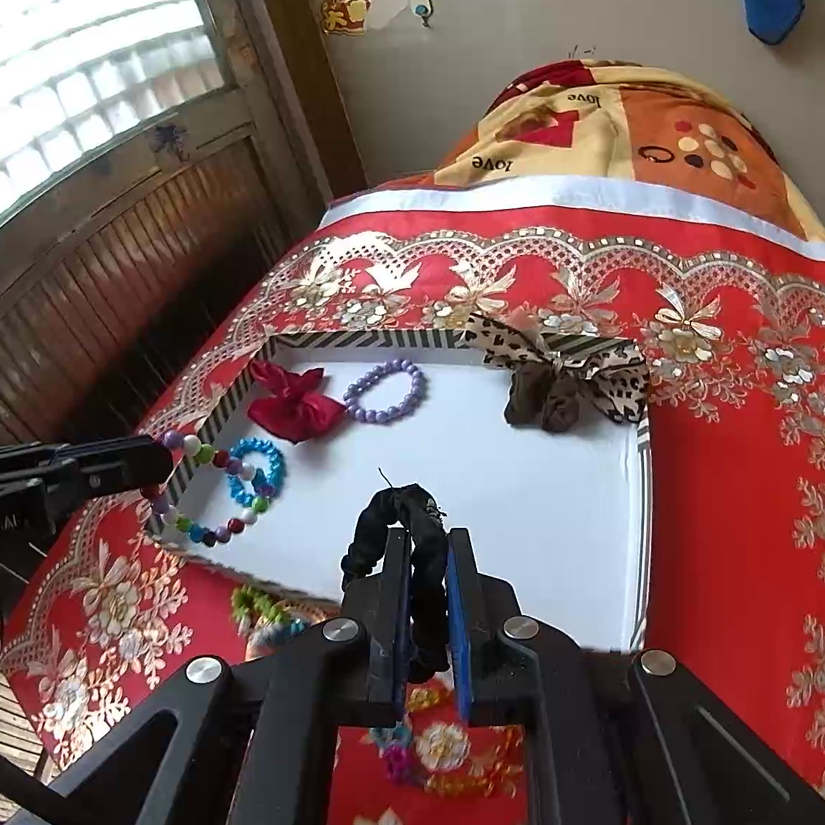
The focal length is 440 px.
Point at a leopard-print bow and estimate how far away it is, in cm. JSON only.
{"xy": [611, 373], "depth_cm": 27.1}
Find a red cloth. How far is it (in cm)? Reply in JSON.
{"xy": [296, 412], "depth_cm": 34.2}
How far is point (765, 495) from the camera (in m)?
0.227
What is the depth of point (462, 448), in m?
0.309
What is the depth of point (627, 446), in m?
0.277
